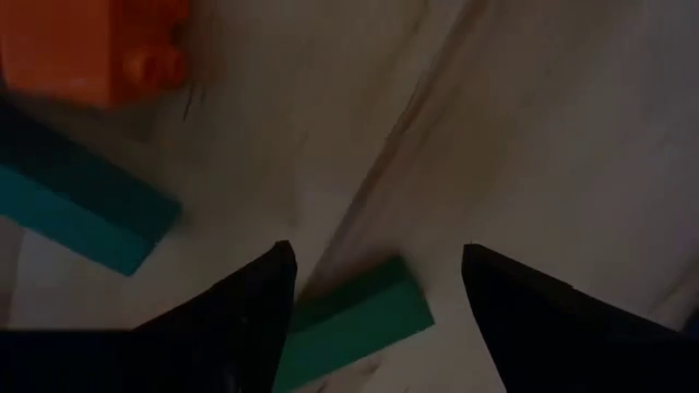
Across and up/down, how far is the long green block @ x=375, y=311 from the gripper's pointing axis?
Left 0.1 in, then down 0.9 in
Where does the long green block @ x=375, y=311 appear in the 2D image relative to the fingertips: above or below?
Below
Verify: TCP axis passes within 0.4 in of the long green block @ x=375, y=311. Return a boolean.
False
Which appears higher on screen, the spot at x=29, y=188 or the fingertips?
The spot at x=29, y=188
